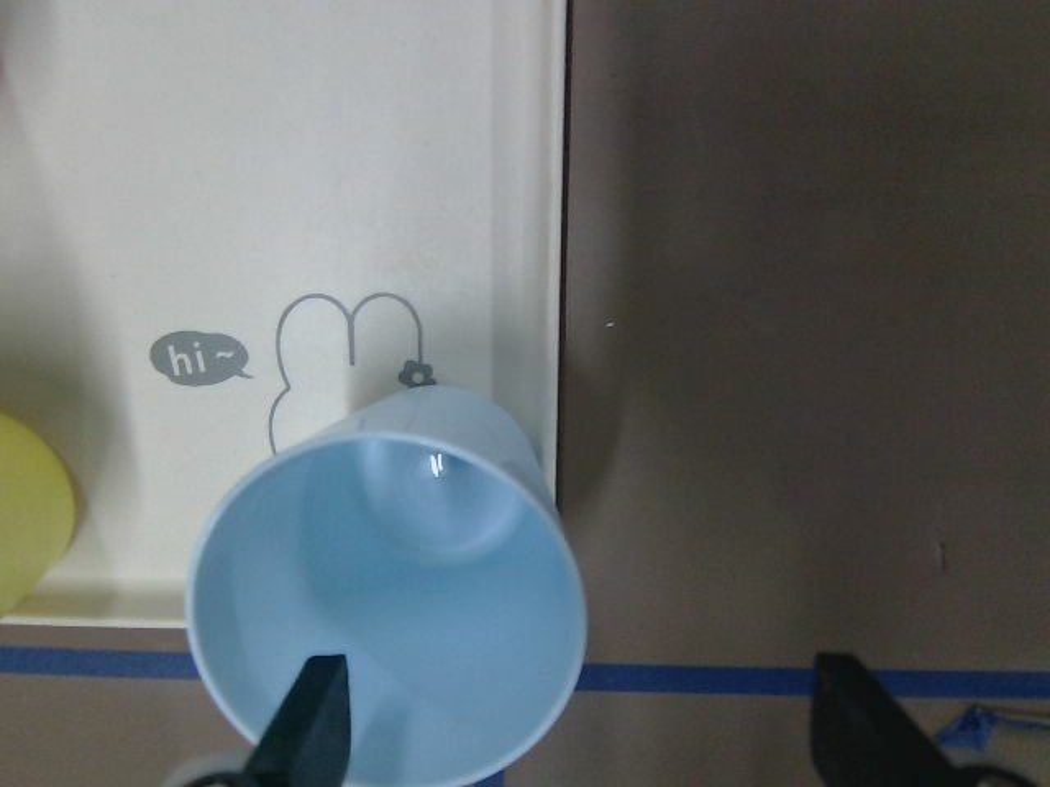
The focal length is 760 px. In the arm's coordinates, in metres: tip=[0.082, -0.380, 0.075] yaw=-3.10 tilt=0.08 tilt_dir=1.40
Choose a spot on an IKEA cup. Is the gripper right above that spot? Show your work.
IKEA cup: at (396, 541)
Going straight down, the gripper lands at: (575, 539)
Gap right in the image: about -0.053 m
Gap up in the image: about 0.002 m
Image right, in the arm's axes = (cos(yaw), sin(yaw)) = (cos(-3.10), sin(-3.10)) = (-0.999, -0.042)
Image up, in the arm's axes = (-sin(yaw), cos(yaw)) = (0.042, -0.999)
Move = gap right * image right + gap up * image up = -0.053 * (-0.999, -0.042) + 0.002 * (0.042, -0.999) = (0.053, 0.000) m
Target = tip + move = (0.082, -0.380) + (0.053, 0.000) = (0.135, -0.380) m
Distance to move = sqrt(0.053^2 + 0.000^2) = 0.053 m
Lined up (within 0.02 m)? 0.053 >= 0.02, so no
